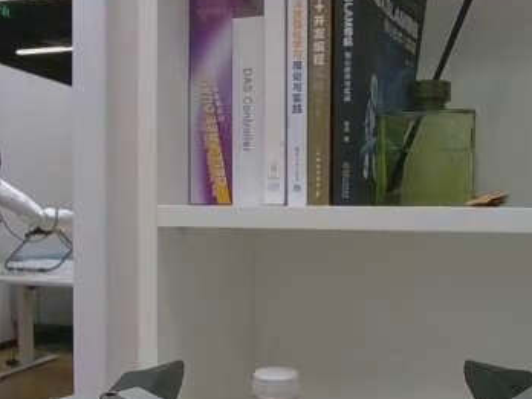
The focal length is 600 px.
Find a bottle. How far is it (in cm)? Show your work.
Location: (272, 382)
Edges: (254, 395), (298, 395)
Size in pixels = 298 - 254 = 44 px
Real size: about 3.7 cm
Depth = focal length * real size / size in pixels = 600 * 3.7 / 44 = 50.5 cm
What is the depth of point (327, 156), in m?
0.510
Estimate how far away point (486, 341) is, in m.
0.657
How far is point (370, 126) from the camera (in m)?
0.530
